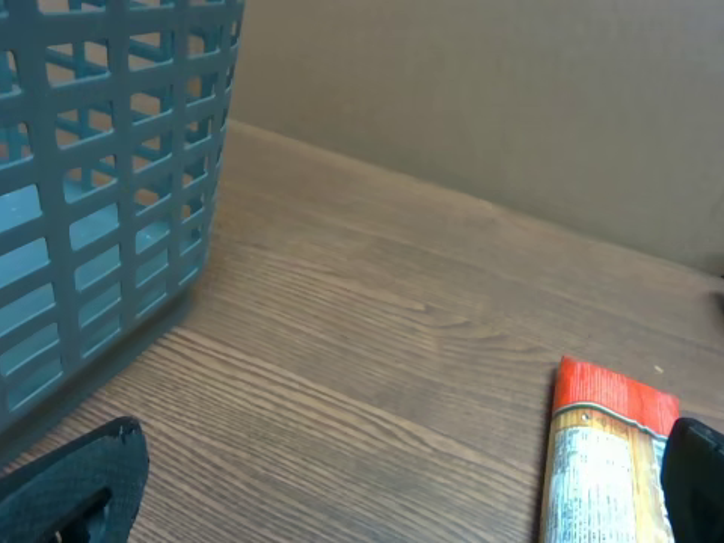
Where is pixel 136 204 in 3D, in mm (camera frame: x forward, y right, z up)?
(245, -109, 33)

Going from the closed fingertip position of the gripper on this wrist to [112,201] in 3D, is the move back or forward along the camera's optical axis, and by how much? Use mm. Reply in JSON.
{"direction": "forward", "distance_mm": 125}

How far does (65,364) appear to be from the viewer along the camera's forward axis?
0.776 ft

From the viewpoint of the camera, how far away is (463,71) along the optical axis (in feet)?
1.807

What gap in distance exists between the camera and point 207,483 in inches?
10.06

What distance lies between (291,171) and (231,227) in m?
0.149

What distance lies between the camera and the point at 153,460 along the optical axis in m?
0.262

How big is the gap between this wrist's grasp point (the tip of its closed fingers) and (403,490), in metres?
0.194

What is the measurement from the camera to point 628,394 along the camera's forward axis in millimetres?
308

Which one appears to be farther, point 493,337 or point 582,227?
point 582,227

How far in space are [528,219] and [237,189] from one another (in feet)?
1.107

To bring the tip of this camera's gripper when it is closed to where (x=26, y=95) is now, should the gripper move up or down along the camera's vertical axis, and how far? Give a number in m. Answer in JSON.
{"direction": "up", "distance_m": 0.091}

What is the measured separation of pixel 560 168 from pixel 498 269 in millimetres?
173

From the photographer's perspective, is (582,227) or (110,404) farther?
(582,227)

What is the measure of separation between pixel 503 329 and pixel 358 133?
0.349 m

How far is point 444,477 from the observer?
278 millimetres

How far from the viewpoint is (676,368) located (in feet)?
1.282

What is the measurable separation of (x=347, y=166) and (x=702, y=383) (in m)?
0.441

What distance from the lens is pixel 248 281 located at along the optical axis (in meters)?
0.398

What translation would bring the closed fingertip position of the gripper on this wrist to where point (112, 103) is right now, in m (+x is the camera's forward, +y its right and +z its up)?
(0.107, -0.105, 0.101)

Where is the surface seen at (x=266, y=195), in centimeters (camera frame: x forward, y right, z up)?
(52.1, -9.9, 8.0)

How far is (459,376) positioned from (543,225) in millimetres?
304

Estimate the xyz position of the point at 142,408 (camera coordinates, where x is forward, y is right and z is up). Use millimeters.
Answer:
(287, -125, -78)

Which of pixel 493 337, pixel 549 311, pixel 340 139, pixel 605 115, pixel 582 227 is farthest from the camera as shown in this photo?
pixel 340 139

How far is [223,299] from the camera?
0.374 meters

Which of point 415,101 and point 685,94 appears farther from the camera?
point 415,101

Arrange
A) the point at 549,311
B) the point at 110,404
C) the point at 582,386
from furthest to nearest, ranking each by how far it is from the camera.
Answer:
1. the point at 549,311
2. the point at 582,386
3. the point at 110,404
